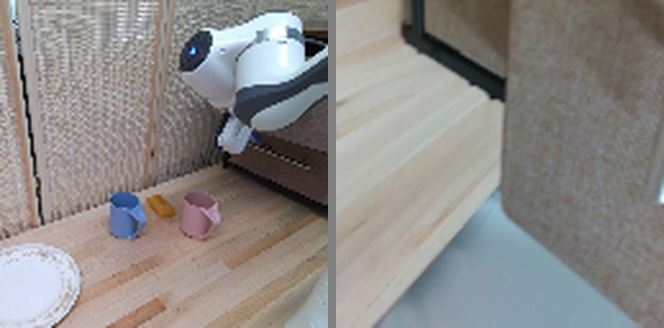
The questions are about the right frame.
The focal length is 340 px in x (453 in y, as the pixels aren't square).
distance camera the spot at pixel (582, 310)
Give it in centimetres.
66 cm
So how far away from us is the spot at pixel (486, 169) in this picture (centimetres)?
72 cm
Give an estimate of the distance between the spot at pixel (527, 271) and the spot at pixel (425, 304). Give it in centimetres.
21 cm
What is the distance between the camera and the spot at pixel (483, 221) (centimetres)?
76 cm
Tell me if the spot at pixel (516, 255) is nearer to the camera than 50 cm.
no
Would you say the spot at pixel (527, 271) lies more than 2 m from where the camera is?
no
